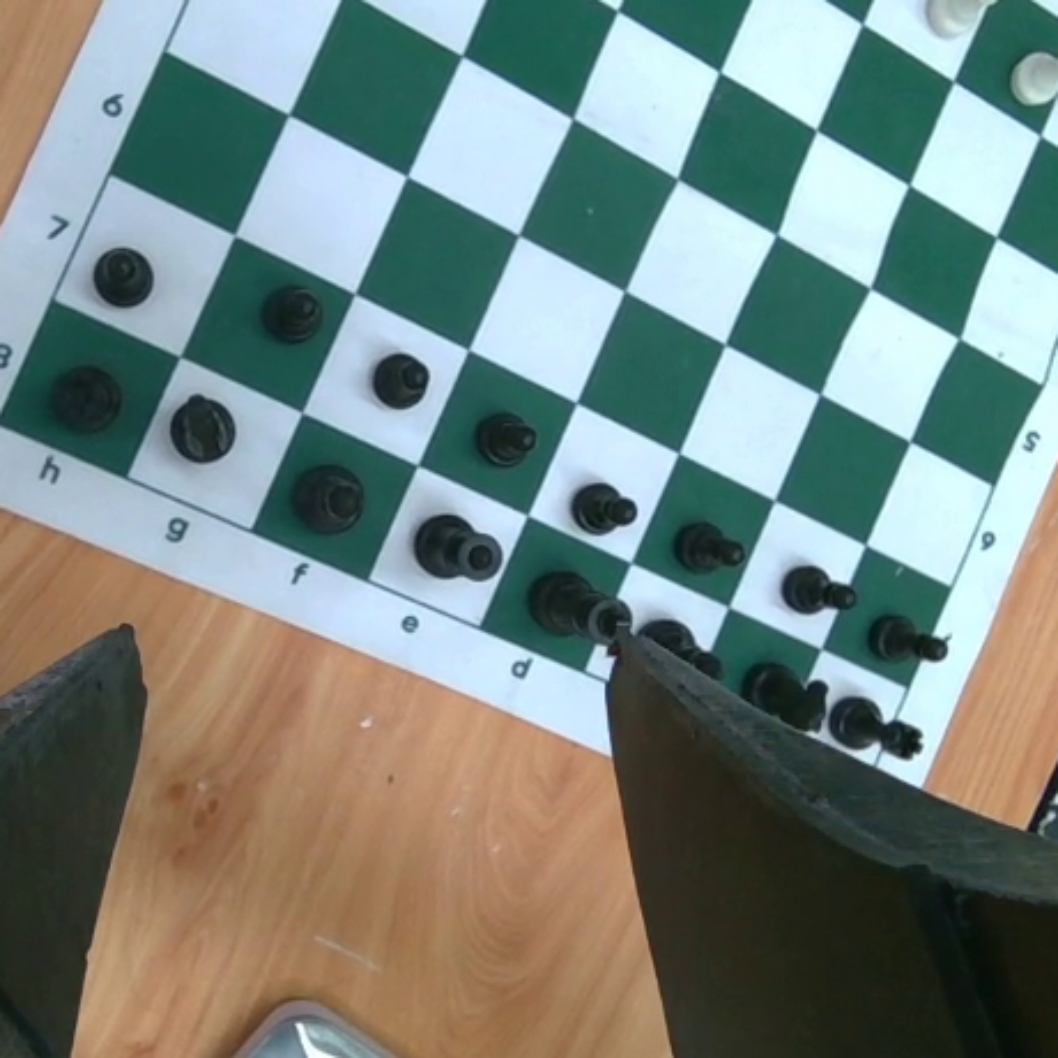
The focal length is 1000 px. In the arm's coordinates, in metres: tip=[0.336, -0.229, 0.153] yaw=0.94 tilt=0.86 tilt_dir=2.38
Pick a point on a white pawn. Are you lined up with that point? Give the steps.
White pawn: at (1038, 74)
Where the gripper would land if it went straight down: (297, 580)
Error right in the picture ≈ 0.237 m
Error up in the picture ≈ 0.166 m
Picture right, in the arm's axes = (cos(yaw), sin(yaw)) = (cos(0.94), sin(0.94)) = (0.590, 0.808)
Picture up, in the arm's axes = (-sin(yaw), cos(yaw)) = (-0.808, 0.590)
Move = error right * picture right + error up * picture up = 0.237 * (0.590, 0.808) + 0.166 * (-0.808, 0.590) = (0.006, 0.289) m
Goal = tip + move = (0.336, -0.229) + (0.006, 0.289) = (0.342, 0.060) m
Length of the move = sqrt(0.006^2 + 0.289^2) = 0.289 m
Lined up (within 0.02 m)? 0.289 >= 0.02, so no
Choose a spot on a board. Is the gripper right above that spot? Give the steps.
Board: at (707, 217)
Where the gripper would land if it went straight down: (297, 580)
Error right in the picture ≈ 0.123 m
Error up in the picture ≈ 0.112 m
Picture right, in the arm's axes = (cos(yaw), sin(yaw)) = (cos(0.94), sin(0.94)) = (0.590, 0.808)
Picture up, in the arm's axes = (-sin(yaw), cos(yaw)) = (-0.808, 0.590)
Move = error right * picture right + error up * picture up = 0.123 * (0.590, 0.808) + 0.112 * (-0.808, 0.590) = (-0.018, 0.165) m
Goal = tip + move = (0.336, -0.229) + (-0.018, 0.165) = (0.318, -0.064) m
Length of the move = sqrt((-0.018)^2 + 0.165^2) = 0.166 m
Lined up (within 0.02 m)? 0.166 >= 0.02, so no
